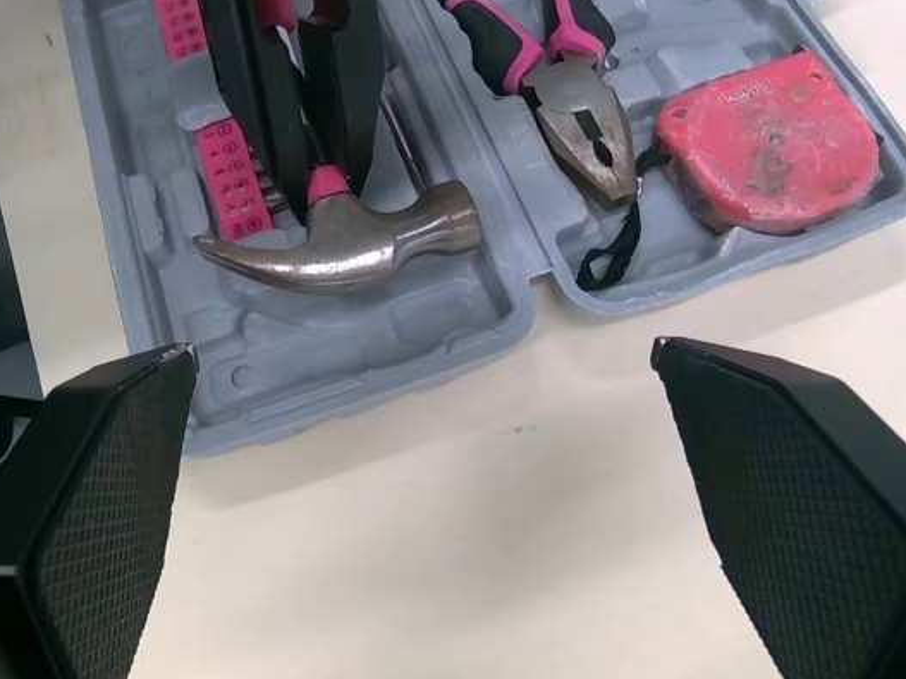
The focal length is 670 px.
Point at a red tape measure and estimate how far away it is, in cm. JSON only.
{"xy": [771, 143], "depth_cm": 20.8}
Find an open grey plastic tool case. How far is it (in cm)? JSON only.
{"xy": [375, 351], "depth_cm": 21.0}
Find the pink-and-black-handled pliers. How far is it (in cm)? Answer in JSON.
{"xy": [566, 38], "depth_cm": 22.8}
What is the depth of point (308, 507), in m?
0.213
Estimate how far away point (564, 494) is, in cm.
20.8
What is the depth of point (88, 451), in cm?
6.6
